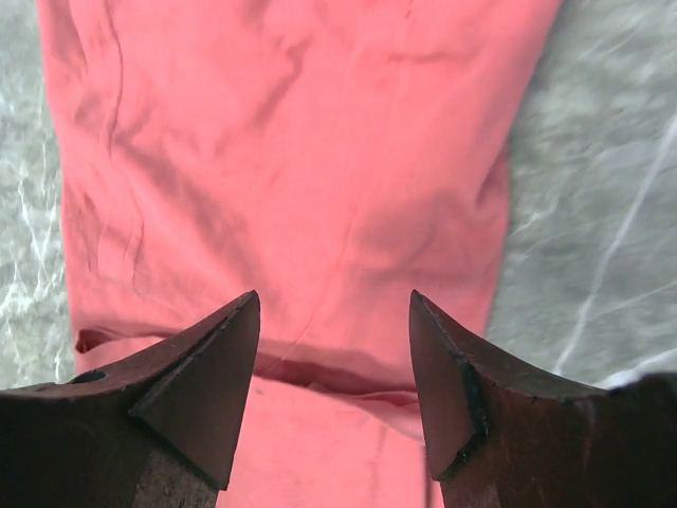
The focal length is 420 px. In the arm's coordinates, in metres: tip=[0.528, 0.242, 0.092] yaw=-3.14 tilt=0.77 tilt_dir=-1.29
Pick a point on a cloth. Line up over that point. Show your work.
Cloth: pixel (302, 152)
Going straight down, the gripper lands at: (373, 267)
Gap right in the image ≈ -0.038 m
Gap up in the image ≈ 0.059 m
Image right, in the arm's axes = (cos(yaw), sin(yaw)) = (cos(-3.14), sin(-3.14)) = (-1.000, -0.002)
Image up, in the arm's axes = (-sin(yaw), cos(yaw)) = (0.002, -1.000)
Move = gap right * image right + gap up * image up = -0.038 * (-1.000, -0.002) + 0.059 * (0.002, -1.000) = (0.038, -0.059) m
Goal = tip + move = (0.528, 0.242) + (0.038, -0.059) = (0.566, 0.183) m
Length of the move = sqrt(0.038^2 + (-0.059)^2) = 0.070 m
Already lined up (within 0.02 m)? 0.070 >= 0.02, so no
